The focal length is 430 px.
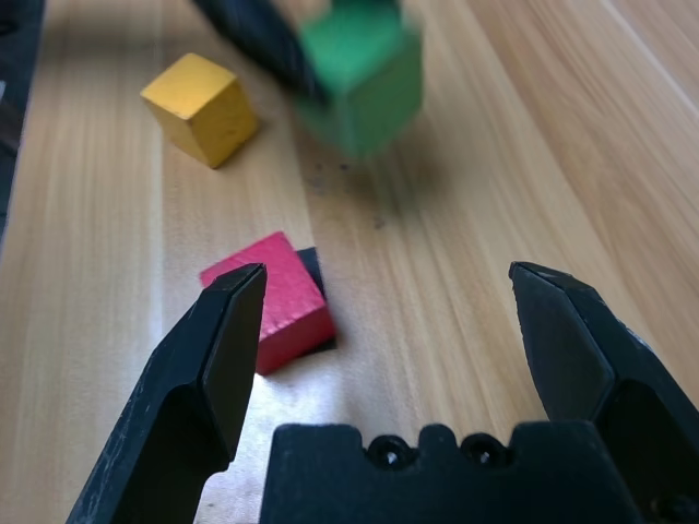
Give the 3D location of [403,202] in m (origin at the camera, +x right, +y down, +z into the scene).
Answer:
(0.033, -0.032, 0.232)

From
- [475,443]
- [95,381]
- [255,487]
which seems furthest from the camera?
[95,381]

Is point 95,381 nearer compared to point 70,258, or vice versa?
point 95,381

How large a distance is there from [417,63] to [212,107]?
115mm

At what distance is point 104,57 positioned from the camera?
301 mm

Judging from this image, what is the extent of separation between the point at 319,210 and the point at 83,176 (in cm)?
14.3

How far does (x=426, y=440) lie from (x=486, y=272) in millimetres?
160

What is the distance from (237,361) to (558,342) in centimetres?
7.3

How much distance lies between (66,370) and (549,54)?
1.086 ft

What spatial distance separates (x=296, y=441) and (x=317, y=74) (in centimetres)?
13.3

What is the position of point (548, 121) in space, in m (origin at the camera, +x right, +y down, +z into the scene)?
(0.121, -0.083, 0.250)

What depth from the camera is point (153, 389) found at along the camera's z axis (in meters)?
0.077

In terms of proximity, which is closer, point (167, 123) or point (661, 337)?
point (661, 337)

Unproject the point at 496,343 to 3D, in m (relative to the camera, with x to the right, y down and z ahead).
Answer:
(0.069, 0.036, 0.191)

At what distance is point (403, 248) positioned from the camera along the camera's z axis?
0.716ft

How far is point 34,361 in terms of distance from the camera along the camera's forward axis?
0.201 meters

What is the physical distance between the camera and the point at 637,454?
2.96 inches

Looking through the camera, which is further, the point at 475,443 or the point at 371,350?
the point at 371,350

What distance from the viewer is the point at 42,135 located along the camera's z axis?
26.8 centimetres

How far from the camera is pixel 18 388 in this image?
0.195m

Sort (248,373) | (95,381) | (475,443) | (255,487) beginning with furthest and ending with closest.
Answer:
1. (95,381)
2. (255,487)
3. (248,373)
4. (475,443)

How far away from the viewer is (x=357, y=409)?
0.182 meters

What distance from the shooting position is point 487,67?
0.275 metres
